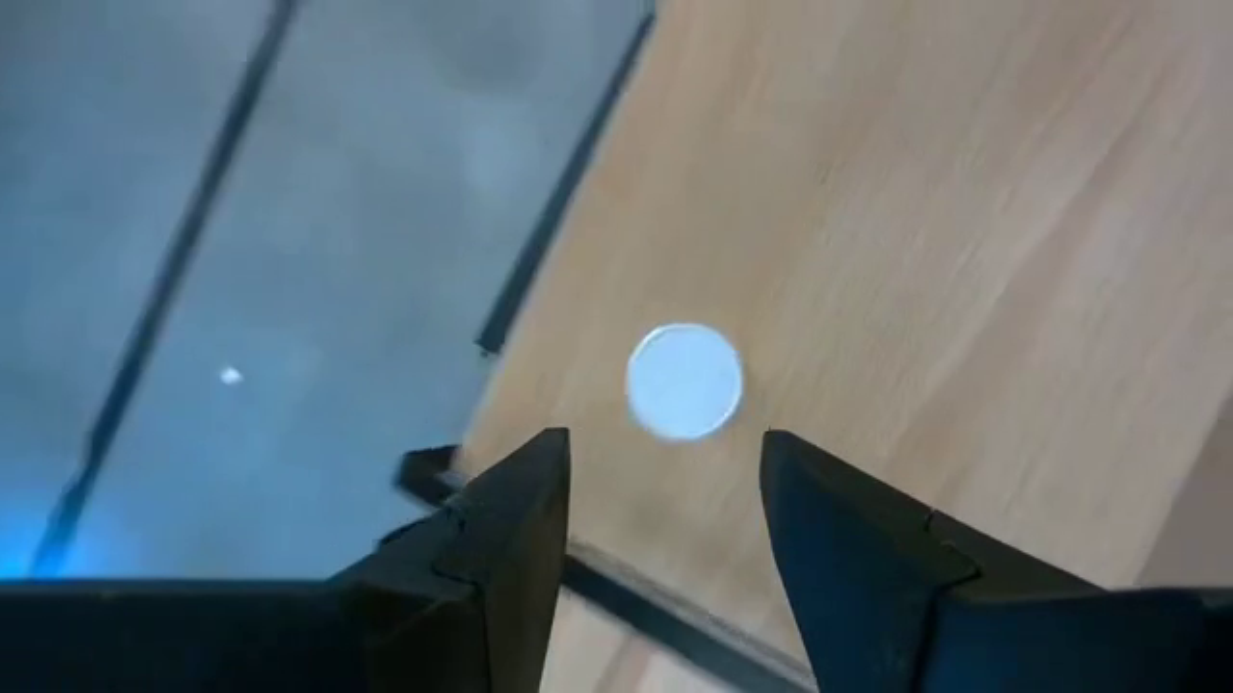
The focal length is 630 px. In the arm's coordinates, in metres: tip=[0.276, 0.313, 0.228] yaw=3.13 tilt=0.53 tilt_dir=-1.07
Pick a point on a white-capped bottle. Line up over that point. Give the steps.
White-capped bottle: pixel (686, 378)
Where the gripper would land: (732, 443)
Offset right in the image ≈ -0.013 m
Offset up in the image ≈ 0.021 m
Image right, in the arm's axes = (cos(yaw), sin(yaw)) = (cos(3.13), sin(3.13)) = (-1.000, 0.012)
Image up, in the arm's axes = (-sin(yaw), cos(yaw)) = (-0.012, -1.000)
Move = offset right × image right + offset up × image up = -0.013 × (-1.000, 0.012) + 0.021 × (-0.012, -1.000) = (0.013, -0.021) m
Target = tip + move = (0.276, 0.313) + (0.013, -0.021) = (0.289, 0.292) m
Length of the move = √(0.013² + (-0.021)²) = 0.025 m
Lined up before moving (within 0.02 m)? 0.025 ≥ 0.02, so no
